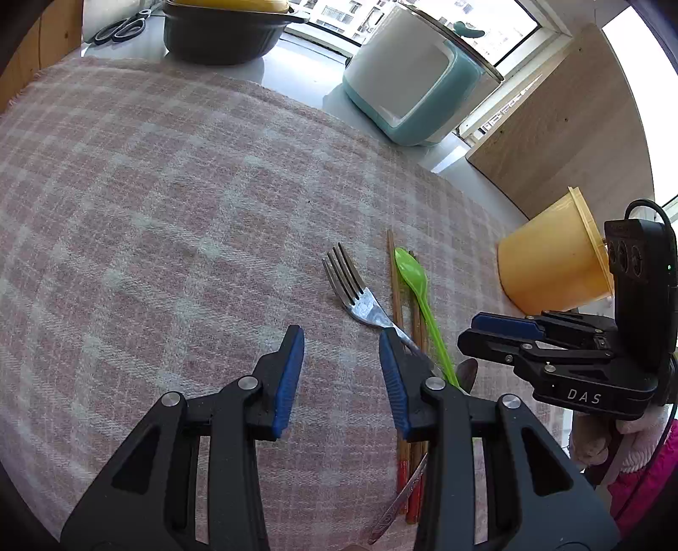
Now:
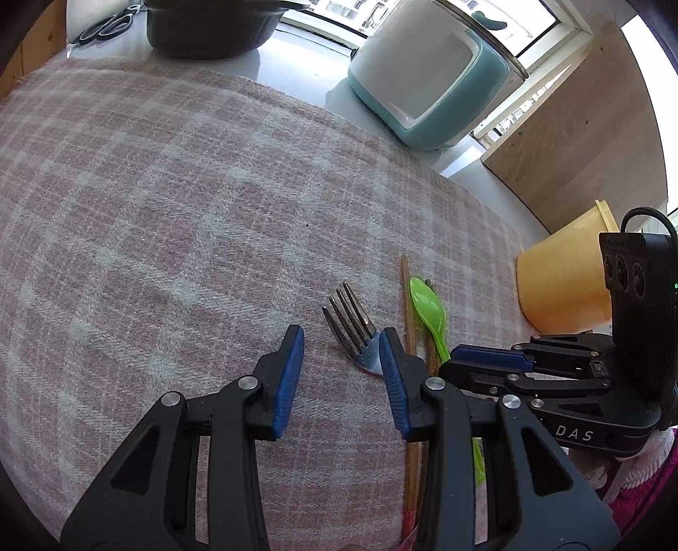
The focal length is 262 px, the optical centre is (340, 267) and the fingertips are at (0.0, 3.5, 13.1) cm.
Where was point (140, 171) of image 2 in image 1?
[169, 154]
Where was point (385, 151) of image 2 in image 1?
[375, 147]
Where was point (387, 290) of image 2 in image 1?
[376, 256]
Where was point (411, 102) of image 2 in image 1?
[396, 105]
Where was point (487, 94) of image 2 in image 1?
[461, 95]
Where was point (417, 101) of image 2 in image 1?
[401, 103]
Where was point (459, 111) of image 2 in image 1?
[438, 111]
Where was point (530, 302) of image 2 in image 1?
[512, 281]
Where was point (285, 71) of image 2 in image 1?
[288, 78]
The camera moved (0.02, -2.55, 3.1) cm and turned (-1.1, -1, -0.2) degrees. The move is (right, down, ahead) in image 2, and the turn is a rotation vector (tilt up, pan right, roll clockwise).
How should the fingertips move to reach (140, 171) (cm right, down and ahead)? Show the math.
Match in image 1: (169, 154)
Lens distortion: too large to triangulate
Estimated depth ≈ 11.2 cm
Right of the camera ≈ -11.7 cm
Down from the camera ≈ -5.7 cm
Offset = (right, down, depth) - fingertips = (-11.7, -5.7, 11.2) - (0.0, 3.5, 13.1) = (-11.7, -9.2, -1.9) cm
Between the fingers? no
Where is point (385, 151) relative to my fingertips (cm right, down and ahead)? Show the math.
Match in image 1: (375, 147)
Lens distortion: too large to triangulate
Estimated depth ≈ 21.8 cm
Right of the camera ≈ 4.1 cm
Down from the camera ≈ -10.5 cm
Offset = (right, down, depth) - fingertips = (4.1, -10.5, 21.8) - (0.0, 3.5, 13.1) = (4.1, -14.0, 8.7) cm
Between the fingers? no
